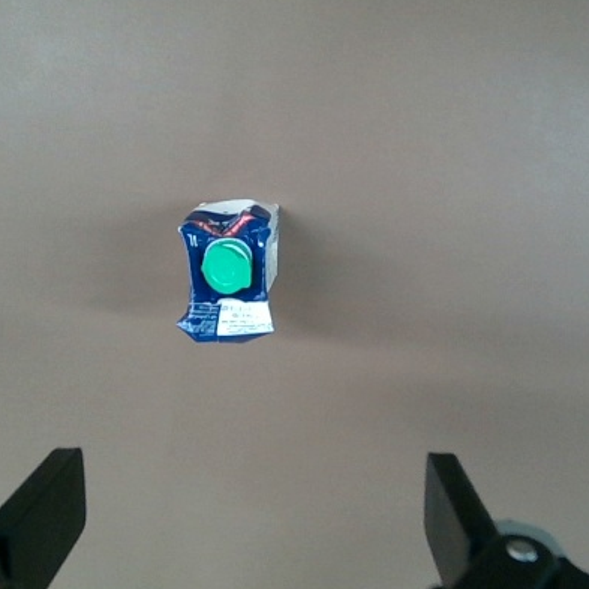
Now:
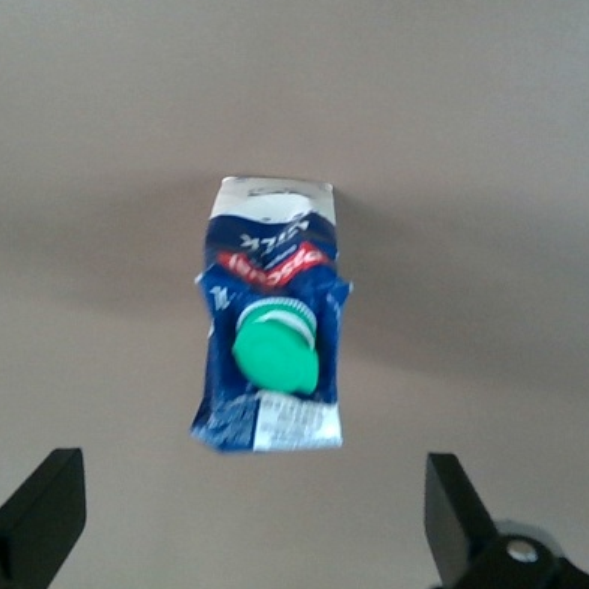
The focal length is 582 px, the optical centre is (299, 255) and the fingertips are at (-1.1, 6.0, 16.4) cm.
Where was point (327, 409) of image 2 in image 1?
[263, 306]
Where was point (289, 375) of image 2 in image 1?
[236, 278]
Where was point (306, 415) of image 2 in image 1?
[249, 312]
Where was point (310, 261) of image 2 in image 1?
[248, 219]
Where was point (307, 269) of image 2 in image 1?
[246, 223]
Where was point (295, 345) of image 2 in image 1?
[238, 259]
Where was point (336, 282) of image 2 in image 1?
[262, 227]
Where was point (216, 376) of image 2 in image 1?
[192, 287]
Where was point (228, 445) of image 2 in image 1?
[201, 335]
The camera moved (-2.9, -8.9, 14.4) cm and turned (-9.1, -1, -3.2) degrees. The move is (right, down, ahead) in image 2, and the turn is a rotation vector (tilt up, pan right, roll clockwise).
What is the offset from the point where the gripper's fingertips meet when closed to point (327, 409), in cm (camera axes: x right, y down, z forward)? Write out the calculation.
Same point in image 1: (263, 306)
Lens distortion: small
Corrected for the turn = (263, 306) rotated by (9.1, 1, 3.2) degrees = (273, 212)
Shift in y = 212 − 409 = -197 px
Pixels from centre = 212 − 255 = -43 px
Depth = (focal length × move down − pixels from centre × move ahead) ÷ shift = (582 × (-8.9) − (-43) × 14.4) ÷ (-197) = (-5179.8 − (-619.2)) ÷ (-197) = -4560.6 ÷ (-197) = 23.2 cm
Right of the camera = (x − centre x) × depth ÷ focal length = (327 − 299) × 23.2 ÷ 582 = 1.1 cm
Down from the camera = (y − centre y) × depth ÷ focal length = (409 − 255) × 23.2 ÷ 582 = 6.1 cm
Offset = (right, down, depth) − fingertips = (1.1, 6.1, 23.2) − (-1.1, 6.0, 16.4) = (2.2, 0.1, 6.8) cm
Between the fingers? no
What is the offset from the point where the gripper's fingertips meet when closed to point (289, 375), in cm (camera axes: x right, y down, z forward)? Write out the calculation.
Same point in image 1: (236, 278)
Lens distortion: small
Corrected for the turn = (236, 278) rotated by (9.1, 1, 3.2) degrees = (247, 182)
Shift in y = 182 − 375 = -193 px
Pixels from centre = 182 − 255 = -73 px
Depth = (focal length × move down − pixels from centre × move ahead) ÷ shift = (582 × (-8.9) − (-73) × 14.4) ÷ (-193) = (-5179.8 − (-1051.2)) ÷ (-193) = -4128.6 ÷ (-193) = 21.4 cm
Right of the camera = (x − centre x) × depth ÷ focal length = (289 − 299) × 21.4 ÷ 582 = -0.4 cm
Down from the camera = (y − centre y) × depth ÷ focal length = (375 − 255) × 21.4 ÷ 582 = 4.4 cm
Offset = (right, down, depth) − fingertips = (-0.4, 4.4, 21.4) − (-1.1, 6.0, 16.4) = (0.7, -1.6, 5.0) cm
Between the fingers? no
